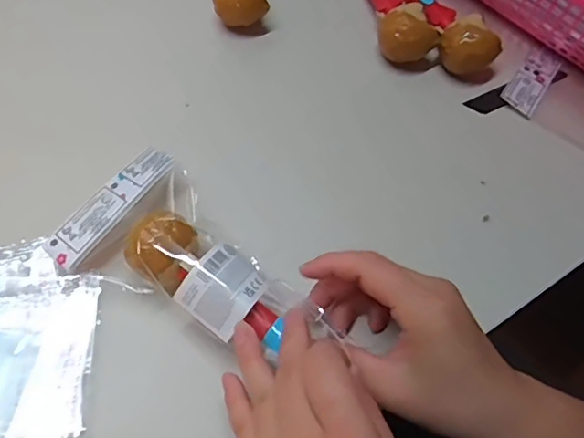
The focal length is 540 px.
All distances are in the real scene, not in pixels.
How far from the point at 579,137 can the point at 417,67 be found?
14.1cm

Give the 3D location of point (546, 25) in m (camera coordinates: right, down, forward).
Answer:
(0.211, -0.163, 0.448)

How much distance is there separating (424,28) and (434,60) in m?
0.043

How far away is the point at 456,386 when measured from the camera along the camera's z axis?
29.4 cm

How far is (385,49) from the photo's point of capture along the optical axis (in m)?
0.444

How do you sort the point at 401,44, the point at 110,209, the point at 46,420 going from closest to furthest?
the point at 46,420, the point at 110,209, the point at 401,44

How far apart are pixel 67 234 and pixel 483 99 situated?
342 millimetres

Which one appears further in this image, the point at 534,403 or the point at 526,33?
the point at 526,33

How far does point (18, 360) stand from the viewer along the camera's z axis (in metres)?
0.319

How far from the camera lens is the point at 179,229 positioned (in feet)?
1.051

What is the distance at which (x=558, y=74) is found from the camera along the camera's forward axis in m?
0.477

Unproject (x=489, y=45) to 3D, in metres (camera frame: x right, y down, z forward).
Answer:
(0.157, -0.141, 0.430)

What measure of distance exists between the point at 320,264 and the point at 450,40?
23.2 cm

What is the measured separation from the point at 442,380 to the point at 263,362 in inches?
3.71

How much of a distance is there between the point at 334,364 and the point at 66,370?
0.169m

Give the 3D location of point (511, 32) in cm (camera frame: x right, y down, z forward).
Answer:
(19.7, -17.0, 48.6)

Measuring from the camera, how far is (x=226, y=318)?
31.1cm

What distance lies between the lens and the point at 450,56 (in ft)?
1.430

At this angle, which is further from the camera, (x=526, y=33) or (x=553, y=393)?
(x=526, y=33)

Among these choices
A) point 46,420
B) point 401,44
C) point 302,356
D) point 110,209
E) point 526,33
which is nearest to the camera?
point 302,356

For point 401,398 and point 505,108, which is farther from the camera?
point 505,108

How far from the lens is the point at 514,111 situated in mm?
447

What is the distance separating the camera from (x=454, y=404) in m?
0.297
